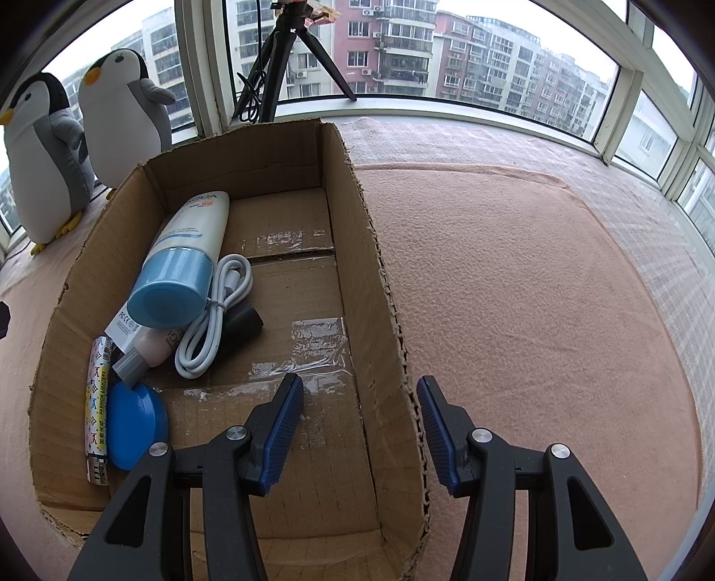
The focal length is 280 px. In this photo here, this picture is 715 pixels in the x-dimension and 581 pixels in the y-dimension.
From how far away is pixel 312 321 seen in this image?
0.497ft

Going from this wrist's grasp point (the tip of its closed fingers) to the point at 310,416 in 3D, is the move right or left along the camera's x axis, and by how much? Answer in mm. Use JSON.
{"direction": "left", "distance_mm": 24}

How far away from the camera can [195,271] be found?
112 millimetres

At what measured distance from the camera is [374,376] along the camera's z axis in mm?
106

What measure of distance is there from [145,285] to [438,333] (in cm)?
15.2

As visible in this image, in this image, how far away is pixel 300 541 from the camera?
9.1 centimetres

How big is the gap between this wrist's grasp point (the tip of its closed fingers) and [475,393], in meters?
0.061

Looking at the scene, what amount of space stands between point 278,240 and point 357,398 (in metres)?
0.118

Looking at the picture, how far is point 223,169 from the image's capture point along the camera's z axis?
18.3cm

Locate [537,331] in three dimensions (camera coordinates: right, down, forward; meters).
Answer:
(0.116, 0.013, 0.154)

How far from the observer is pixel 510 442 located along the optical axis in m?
0.119

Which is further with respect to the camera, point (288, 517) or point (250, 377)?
point (250, 377)

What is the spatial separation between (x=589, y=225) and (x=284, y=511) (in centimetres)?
37.2

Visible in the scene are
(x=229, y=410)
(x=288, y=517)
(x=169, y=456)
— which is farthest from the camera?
(x=229, y=410)

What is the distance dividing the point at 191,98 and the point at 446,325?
41.0 cm

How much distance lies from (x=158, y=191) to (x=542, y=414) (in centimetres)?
32.7

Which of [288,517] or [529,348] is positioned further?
[529,348]

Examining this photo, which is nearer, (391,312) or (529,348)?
(391,312)

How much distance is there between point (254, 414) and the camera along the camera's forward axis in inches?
3.55

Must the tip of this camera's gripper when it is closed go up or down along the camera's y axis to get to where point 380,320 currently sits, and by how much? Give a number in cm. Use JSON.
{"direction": "up", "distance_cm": 3.3}

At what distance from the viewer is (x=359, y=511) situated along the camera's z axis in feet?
0.333

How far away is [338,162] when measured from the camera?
0.153 meters

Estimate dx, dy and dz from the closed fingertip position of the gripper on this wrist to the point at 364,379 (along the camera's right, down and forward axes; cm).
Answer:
(0.1, -0.6, -0.9)

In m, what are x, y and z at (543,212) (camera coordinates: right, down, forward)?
(0.187, -0.100, 0.225)

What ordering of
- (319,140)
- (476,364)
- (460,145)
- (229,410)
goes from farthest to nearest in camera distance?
(460,145) → (319,140) → (476,364) → (229,410)

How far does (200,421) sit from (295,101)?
0.434 meters

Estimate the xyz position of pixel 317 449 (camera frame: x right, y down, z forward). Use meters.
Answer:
(-0.019, 0.064, 0.116)
